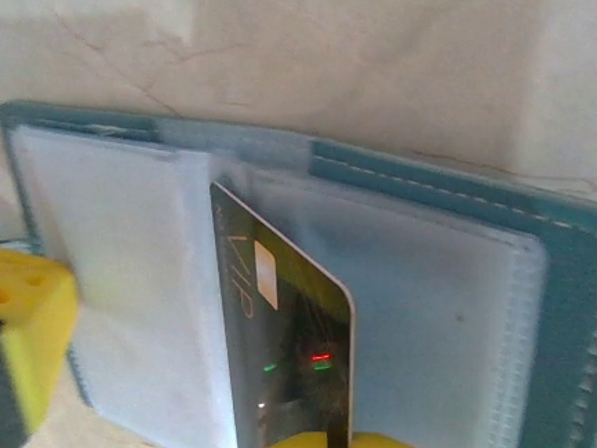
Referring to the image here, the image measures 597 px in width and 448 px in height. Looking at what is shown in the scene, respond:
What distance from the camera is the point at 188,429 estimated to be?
15.1 cm

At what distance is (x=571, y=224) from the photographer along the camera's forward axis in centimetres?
8.6

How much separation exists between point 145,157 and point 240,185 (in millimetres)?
22

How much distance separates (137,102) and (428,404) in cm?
9.3

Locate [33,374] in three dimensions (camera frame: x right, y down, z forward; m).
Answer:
(-0.061, 0.035, 0.126)

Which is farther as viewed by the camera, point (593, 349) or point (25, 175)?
point (25, 175)

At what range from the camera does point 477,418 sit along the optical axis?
0.11 meters

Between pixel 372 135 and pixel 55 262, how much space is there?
3.94 inches

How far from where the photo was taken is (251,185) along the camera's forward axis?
11.4 centimetres

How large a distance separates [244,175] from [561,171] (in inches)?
2.39

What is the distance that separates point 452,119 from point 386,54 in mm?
16

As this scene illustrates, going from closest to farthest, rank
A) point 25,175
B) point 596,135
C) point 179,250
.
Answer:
point 596,135 < point 179,250 < point 25,175

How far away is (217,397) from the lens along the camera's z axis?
0.446 ft

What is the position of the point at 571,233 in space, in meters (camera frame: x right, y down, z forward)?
(0.045, 0.002, 0.086)

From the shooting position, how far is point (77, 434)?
21.2 centimetres

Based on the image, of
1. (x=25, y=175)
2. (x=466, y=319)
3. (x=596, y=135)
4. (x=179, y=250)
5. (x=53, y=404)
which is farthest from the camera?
(x=53, y=404)

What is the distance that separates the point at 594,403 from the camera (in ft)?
0.31

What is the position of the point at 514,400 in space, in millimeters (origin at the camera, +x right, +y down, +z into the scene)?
(43, 35, 102)

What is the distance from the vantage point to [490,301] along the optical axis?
3.87 inches

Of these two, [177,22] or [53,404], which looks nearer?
[177,22]

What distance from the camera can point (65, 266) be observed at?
152 millimetres

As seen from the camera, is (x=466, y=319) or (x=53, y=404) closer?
(x=466, y=319)

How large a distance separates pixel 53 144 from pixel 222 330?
0.06m
